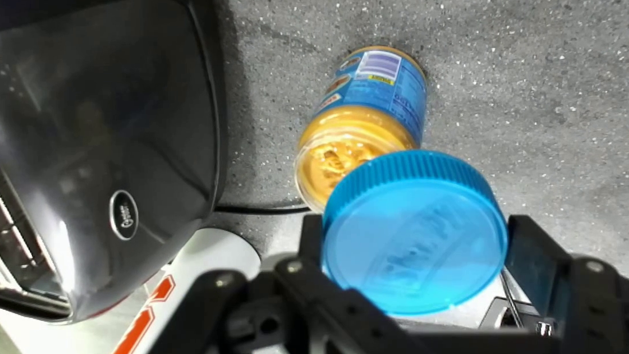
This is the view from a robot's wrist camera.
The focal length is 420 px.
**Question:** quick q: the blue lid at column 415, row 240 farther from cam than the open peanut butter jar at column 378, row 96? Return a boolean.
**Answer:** false

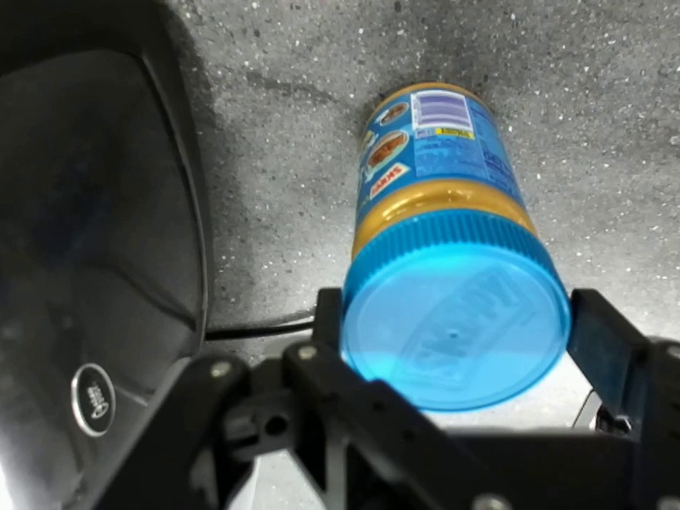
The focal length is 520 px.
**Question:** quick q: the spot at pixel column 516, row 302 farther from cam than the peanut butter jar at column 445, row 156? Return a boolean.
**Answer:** false

